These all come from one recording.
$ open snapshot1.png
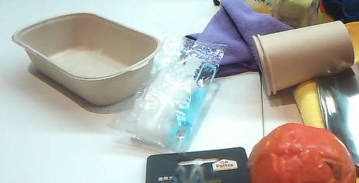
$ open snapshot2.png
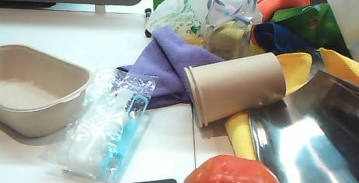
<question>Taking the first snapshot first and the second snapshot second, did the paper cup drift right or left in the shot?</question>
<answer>Left</answer>
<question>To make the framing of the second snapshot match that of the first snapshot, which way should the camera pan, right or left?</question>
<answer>Left</answer>
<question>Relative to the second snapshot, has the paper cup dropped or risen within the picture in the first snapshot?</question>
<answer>Risen</answer>
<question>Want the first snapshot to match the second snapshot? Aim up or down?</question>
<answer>Up</answer>
